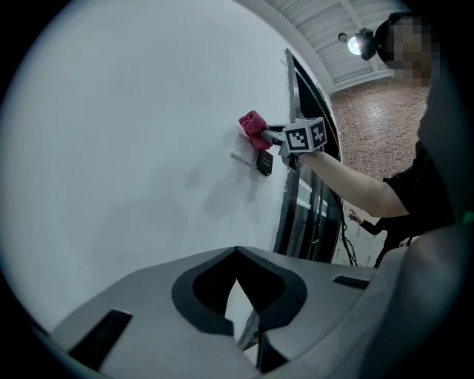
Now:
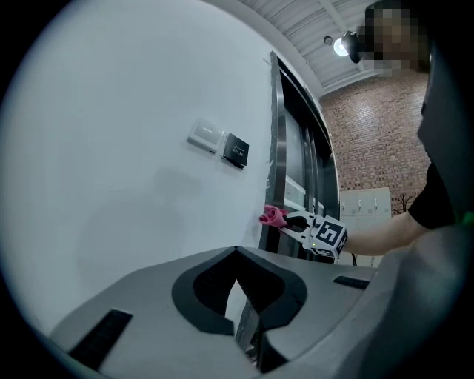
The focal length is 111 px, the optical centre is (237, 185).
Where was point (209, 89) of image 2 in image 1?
[241, 102]
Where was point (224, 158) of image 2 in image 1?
[255, 168]
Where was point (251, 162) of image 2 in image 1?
[274, 170]
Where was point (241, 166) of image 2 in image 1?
[267, 174]
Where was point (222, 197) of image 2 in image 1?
[254, 199]
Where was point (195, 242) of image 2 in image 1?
[235, 234]
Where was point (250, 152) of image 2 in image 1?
[273, 161]
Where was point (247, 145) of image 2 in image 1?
[272, 156]
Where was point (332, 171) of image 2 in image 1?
hidden
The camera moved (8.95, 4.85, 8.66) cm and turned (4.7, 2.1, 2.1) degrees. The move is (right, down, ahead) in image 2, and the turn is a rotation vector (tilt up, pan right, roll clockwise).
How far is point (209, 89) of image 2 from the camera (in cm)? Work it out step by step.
Same point in image 1: (241, 102)
Lens distortion: too large to triangulate
Depth ≈ 31.1 cm
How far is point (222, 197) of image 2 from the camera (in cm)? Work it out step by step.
Same point in image 1: (254, 199)
Lens distortion: small
Corrected for the turn = (254, 199) rotated by (-4.7, -2.1, -2.1) degrees = (251, 208)
Shift in x = 251 − 222 = 29 px
Pixels from centre = 251 − 237 = 14 px
Depth = (focal length × move right − pixels from centre × move ahead) ÷ shift = (111 × 8.95 − 14 × 8.66) ÷ 29 = (993.45 − 121.24) ÷ 29 = 872.21 ÷ 29 = 30.1 cm
